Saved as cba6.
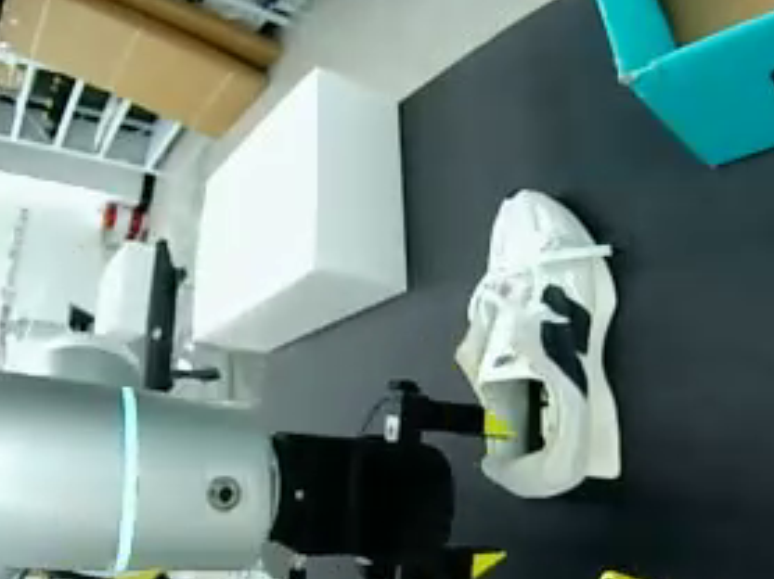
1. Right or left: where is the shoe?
right
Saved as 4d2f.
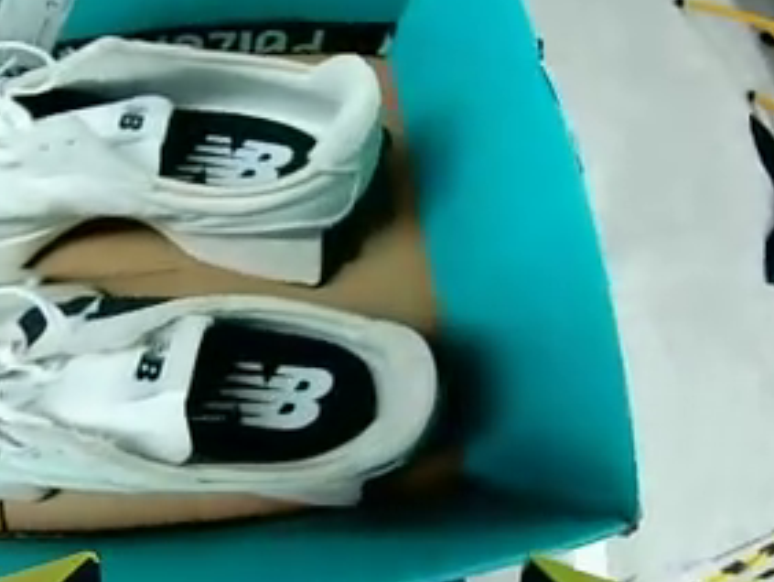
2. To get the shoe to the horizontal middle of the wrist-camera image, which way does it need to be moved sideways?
right
